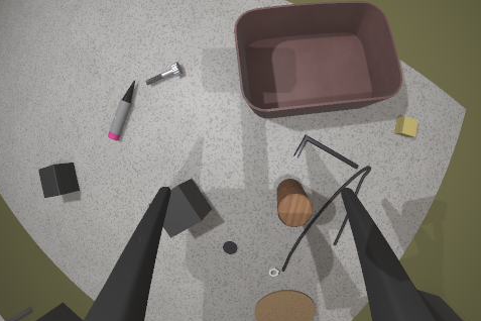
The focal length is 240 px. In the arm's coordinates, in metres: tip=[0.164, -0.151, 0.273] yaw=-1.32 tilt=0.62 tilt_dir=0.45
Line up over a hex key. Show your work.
Hex key: at (325, 148)
Where the gripper would land if lowered straight down: (267, 160)
Gap right in the image: about 0.073 m
Gap up in the image: about 0.015 m
Image right, in the arm's axes = (cos(yaw), sin(yaw)) = (cos(-1.32), sin(-1.32)) = (0.248, -0.969)
Image up, in the arm's axes = (-sin(yaw), cos(yaw)) = (0.969, 0.248)
Move = gap right * image right + gap up * image up = 0.073 * (0.248, -0.969) + 0.015 * (0.969, 0.248) = (0.033, -0.067) m
Goal = tip + move = (0.164, -0.151) + (0.033, -0.067) = (0.197, -0.218) m
Length of the move = sqrt(0.033^2 + (-0.067)^2) = 0.075 m
Lined up before moving (within 0.02 m)? 0.075 >= 0.02, so no
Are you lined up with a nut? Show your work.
Nut: at (273, 269)
Where the gripper would land if lowered straight down: (267, 160)
Gap right in the image: about 0.016 m
Gap up in the image: about -0.153 m
Image right, in the arm's axes = (cos(yaw), sin(yaw)) = (cos(-1.32), sin(-1.32)) = (0.248, -0.969)
Image up, in the arm's axes = (-sin(yaw), cos(yaw)) = (0.969, 0.248)
Move = gap right * image right + gap up * image up = 0.016 * (0.248, -0.969) + (-0.153) * (0.969, 0.248) = (-0.144, -0.053) m
Goal = tip + move = (0.164, -0.151) + (-0.144, -0.053) = (0.020, -0.204) m
Length of the move = sqrt((-0.144)^2 + (-0.053)^2) = 0.153 m
Lined up (within 0.02 m)? 0.153 >= 0.02, so no
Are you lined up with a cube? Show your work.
Cube: at (185, 208)
Where the gripper would land if lowered straight down: (267, 160)
Gap right in the image: about -0.092 m
Gap up in the image: about -0.056 m
Image right, in the arm's axes = (cos(yaw), sin(yaw)) = (cos(-1.32), sin(-1.32)) = (0.248, -0.969)
Image up, in the arm's axes = (-sin(yaw), cos(yaw)) = (0.969, 0.248)
Move = gap right * image right + gap up * image up = -0.092 * (0.248, -0.969) + (-0.056) * (0.969, 0.248) = (-0.077, 0.075) m
Goal = tip + move = (0.164, -0.151) + (-0.077, 0.075) = (0.087, -0.076) m
Length of the move = sqrt((-0.077)^2 + 0.075^2) = 0.107 m
Lined up (within 0.02 m)? 0.107 >= 0.02, so no
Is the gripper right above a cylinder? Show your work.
Cylinder: at (292, 204)
Where the gripper would land if lowered straight down: (267, 160)
Gap right in the image: about 0.028 m
Gap up in the image: about -0.033 m
Image right, in the arm's axes = (cos(yaw), sin(yaw)) = (cos(-1.32), sin(-1.32)) = (0.248, -0.969)
Image up, in the arm's axes = (-sin(yaw), cos(yaw)) = (0.969, 0.248)
Move = gap right * image right + gap up * image up = 0.028 * (0.248, -0.969) + (-0.033) * (0.969, 0.248) = (-0.025, -0.035) m
Goal = tip + move = (0.164, -0.151) + (-0.025, -0.035) = (0.139, -0.186) m
Length of the move = sqrt((-0.025)^2 + (-0.035)^2) = 0.043 m
Lined up (within 0.02 m)? 0.043 >= 0.02, so no
